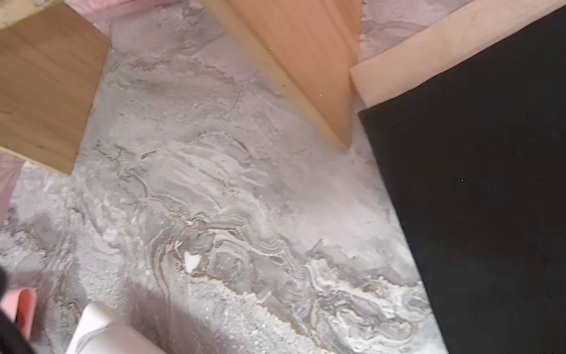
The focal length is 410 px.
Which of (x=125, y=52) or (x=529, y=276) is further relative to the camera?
(x=125, y=52)

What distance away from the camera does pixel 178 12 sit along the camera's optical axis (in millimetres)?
532

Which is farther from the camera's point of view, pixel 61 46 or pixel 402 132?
pixel 61 46

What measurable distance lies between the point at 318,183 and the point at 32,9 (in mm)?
224

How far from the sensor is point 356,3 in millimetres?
370

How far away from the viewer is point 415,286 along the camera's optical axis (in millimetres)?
276

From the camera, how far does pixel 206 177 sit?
0.405m

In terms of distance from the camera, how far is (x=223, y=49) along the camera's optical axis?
0.461m

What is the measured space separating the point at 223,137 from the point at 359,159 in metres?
0.150

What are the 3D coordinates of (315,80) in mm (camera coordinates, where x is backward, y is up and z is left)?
(-286, 62, -22)

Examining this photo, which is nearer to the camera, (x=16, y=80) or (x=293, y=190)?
(x=293, y=190)

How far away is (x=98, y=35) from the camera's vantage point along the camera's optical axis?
1.901 feet

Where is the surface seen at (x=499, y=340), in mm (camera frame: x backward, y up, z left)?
(-215, -81, -114)

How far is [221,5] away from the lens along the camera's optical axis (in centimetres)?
20.5

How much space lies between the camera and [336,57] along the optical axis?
321 mm

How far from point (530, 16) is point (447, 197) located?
0.461 ft

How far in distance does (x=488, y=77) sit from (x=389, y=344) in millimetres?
180

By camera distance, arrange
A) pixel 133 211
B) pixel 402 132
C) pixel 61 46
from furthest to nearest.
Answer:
pixel 61 46 → pixel 133 211 → pixel 402 132

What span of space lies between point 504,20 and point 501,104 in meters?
0.072

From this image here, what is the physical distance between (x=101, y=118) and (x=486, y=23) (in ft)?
1.502

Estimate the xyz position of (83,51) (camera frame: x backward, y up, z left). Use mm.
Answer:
(-555, 160, 274)

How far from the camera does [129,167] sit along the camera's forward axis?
0.473 meters

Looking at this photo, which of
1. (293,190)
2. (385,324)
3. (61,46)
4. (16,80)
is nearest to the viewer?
(385,324)
